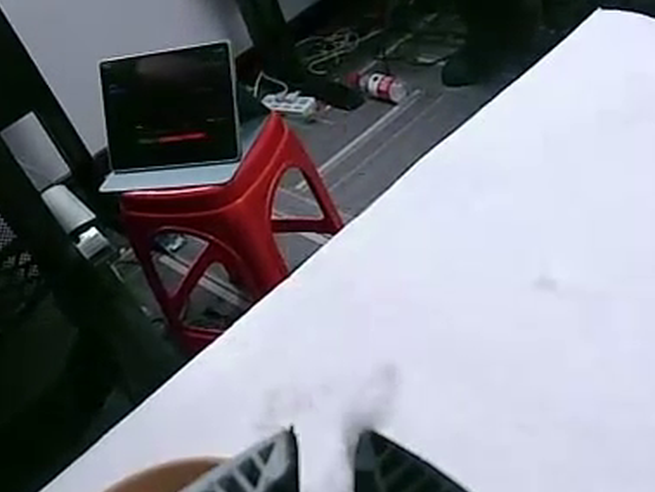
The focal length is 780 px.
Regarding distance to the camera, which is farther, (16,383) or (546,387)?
(16,383)

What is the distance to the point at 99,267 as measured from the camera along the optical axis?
2.708ft

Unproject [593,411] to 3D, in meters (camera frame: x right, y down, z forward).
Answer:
(0.137, 0.085, 0.395)

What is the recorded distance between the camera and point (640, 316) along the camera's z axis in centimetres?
43.2

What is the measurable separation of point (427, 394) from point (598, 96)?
0.985 feet

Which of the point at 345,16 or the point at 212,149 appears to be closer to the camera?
the point at 212,149

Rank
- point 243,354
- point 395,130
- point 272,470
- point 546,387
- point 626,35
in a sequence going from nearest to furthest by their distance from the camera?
1. point 272,470
2. point 546,387
3. point 243,354
4. point 626,35
5. point 395,130

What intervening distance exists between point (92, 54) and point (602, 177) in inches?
69.99

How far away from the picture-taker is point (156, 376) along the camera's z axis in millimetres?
898

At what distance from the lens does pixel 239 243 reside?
1313 millimetres

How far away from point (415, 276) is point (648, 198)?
157 millimetres

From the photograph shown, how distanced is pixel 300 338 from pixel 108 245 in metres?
0.39

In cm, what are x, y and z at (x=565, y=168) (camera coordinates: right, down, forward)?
(16.7, -5.4, 55.1)

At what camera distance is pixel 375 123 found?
2.10 metres

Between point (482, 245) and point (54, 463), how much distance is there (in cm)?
54.6

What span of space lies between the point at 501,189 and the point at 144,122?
88.3 centimetres

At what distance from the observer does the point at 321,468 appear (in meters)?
0.42

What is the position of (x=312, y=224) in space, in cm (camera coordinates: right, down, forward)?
(-3.0, -4.4, 161.8)

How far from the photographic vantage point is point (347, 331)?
497 mm

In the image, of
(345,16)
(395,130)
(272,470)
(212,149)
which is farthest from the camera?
(345,16)

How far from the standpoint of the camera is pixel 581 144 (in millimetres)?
565

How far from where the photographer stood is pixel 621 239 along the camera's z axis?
481 millimetres
